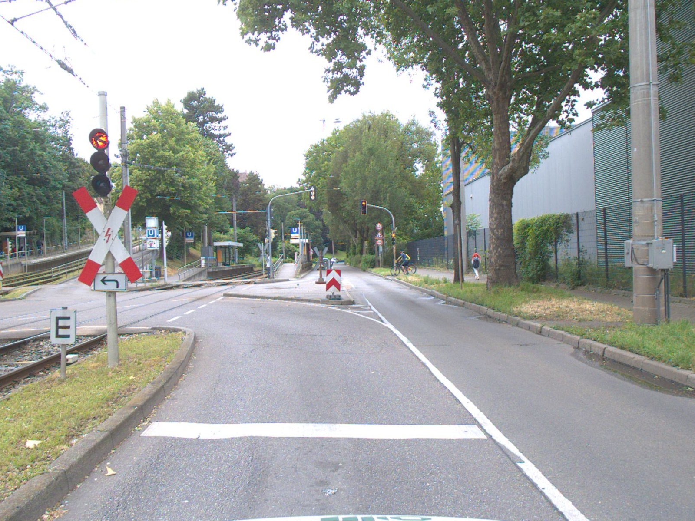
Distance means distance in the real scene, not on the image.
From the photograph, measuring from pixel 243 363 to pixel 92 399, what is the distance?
3.42 metres

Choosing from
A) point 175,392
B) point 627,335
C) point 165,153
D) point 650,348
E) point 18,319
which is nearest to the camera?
point 175,392

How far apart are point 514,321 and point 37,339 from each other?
10.6 m

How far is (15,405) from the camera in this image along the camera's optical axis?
726 cm

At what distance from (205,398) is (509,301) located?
12.7 meters

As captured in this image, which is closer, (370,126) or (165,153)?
(165,153)

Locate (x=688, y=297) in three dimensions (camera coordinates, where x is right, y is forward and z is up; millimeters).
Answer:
(8677, 17977, -891)

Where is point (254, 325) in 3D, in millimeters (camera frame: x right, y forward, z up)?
(-2103, 15798, -1407)

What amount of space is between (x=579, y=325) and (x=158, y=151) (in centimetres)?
5037

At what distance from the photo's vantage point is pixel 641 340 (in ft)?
35.2

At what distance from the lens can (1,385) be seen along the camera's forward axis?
9365mm

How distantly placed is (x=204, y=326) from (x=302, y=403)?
359 inches

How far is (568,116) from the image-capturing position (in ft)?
69.1

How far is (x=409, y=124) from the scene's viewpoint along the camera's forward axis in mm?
77007

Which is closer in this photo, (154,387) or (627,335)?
(154,387)

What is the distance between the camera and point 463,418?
677 centimetres

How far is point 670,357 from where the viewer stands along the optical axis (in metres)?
9.69

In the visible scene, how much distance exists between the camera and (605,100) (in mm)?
17366

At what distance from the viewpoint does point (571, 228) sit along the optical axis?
86.1ft

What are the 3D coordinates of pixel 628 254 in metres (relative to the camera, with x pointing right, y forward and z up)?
(5.30, 13.29, 0.11)

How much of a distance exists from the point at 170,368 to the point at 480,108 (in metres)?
16.8

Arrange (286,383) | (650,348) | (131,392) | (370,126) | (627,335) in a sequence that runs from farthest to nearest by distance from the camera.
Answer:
1. (370,126)
2. (627,335)
3. (650,348)
4. (286,383)
5. (131,392)

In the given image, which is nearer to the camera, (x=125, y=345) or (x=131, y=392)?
(x=131, y=392)
